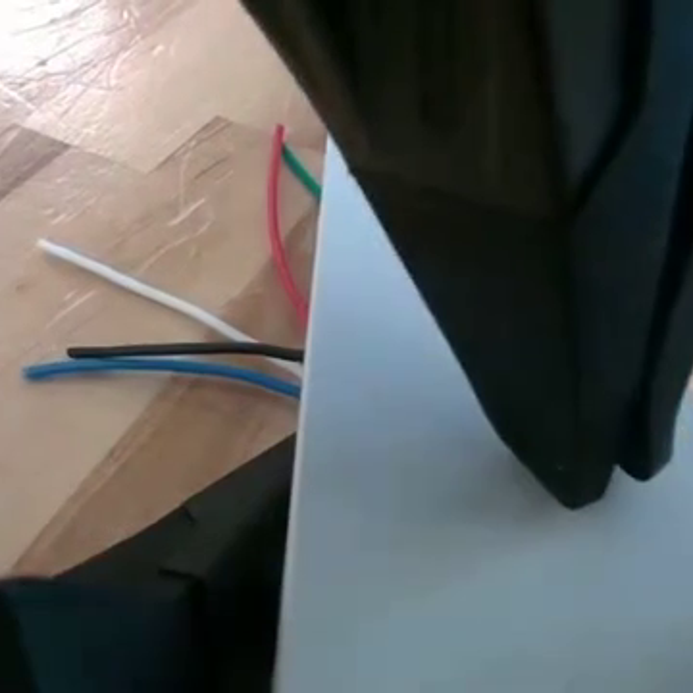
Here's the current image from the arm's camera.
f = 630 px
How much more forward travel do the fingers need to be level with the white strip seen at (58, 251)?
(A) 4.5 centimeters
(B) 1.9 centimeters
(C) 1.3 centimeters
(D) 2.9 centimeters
(A) 4.5 centimeters
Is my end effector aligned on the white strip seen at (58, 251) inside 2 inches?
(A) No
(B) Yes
(A) No
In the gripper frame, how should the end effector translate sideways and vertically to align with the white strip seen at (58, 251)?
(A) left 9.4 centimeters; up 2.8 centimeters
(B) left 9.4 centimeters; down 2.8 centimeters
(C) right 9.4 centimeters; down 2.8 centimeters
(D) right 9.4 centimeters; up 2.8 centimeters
(A) left 9.4 centimeters; up 2.8 centimeters
